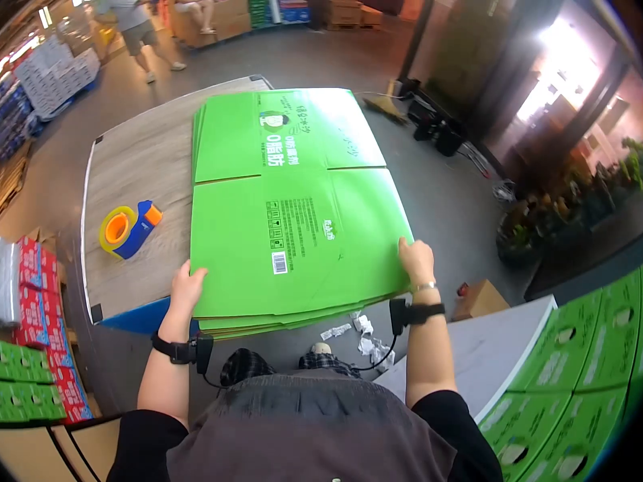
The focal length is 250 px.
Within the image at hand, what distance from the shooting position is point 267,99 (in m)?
0.659

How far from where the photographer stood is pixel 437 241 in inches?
66.77

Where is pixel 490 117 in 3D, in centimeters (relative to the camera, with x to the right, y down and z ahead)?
(188.4, -130.3, 197.3)

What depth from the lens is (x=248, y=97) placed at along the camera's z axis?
0.657 m

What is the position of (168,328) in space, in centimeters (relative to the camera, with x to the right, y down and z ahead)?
(-23.0, 13.7, 30.7)

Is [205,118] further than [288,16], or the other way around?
[288,16]

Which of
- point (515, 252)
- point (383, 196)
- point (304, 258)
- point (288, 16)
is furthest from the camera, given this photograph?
point (288, 16)

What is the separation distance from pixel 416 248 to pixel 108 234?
2.218ft

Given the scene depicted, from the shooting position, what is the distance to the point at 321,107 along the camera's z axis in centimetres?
66.8

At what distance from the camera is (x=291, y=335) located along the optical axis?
116.4 cm

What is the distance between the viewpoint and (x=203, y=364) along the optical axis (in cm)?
35.1

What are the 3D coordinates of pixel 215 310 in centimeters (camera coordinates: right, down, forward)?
(-19.0, 12.8, 40.7)

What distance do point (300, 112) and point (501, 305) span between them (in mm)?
1579

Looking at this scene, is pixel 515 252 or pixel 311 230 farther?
pixel 515 252

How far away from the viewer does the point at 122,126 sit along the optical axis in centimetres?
59.2

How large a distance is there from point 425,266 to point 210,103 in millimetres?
741

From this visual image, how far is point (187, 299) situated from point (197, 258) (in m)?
0.118

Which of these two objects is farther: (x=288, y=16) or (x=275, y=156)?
(x=288, y=16)

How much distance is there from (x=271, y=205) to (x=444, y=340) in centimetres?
42.6

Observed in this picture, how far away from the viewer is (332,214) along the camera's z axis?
52.2 centimetres

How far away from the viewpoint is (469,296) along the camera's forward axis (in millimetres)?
1342

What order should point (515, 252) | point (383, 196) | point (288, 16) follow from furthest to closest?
point (288, 16)
point (515, 252)
point (383, 196)

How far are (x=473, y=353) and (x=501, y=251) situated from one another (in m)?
1.423
